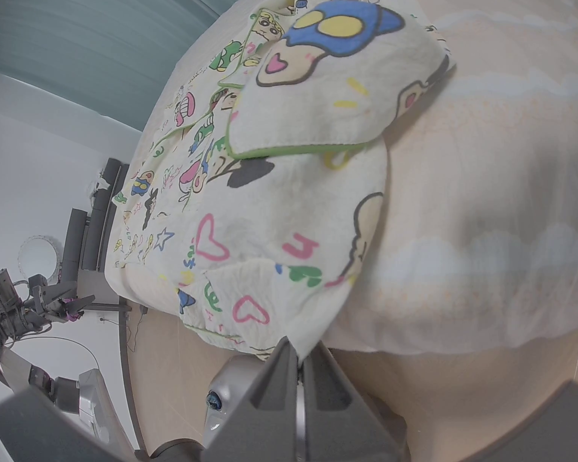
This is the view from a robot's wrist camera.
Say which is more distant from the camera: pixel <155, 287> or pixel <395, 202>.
Pixel <155, 287> is deeper.
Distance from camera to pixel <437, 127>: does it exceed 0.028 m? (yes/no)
yes
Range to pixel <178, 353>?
That's 0.901 m.
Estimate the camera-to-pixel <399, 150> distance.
Maybe 0.072 m.
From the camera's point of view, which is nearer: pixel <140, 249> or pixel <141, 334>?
Pixel <140, 249> is the nearer one.
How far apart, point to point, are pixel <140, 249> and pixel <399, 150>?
roughly 0.323 m
